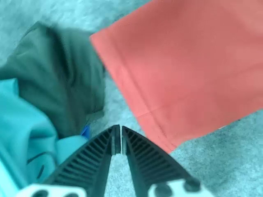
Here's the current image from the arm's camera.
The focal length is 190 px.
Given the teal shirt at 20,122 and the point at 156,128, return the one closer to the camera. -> The teal shirt at 20,122
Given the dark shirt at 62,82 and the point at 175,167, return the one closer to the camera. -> The point at 175,167
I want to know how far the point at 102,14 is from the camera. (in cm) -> Around 18.6 centimetres
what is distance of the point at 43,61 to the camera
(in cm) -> Around 16.0 centimetres
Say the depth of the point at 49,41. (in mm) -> Around 170 millimetres
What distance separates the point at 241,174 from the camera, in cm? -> Around 22.8 centimetres
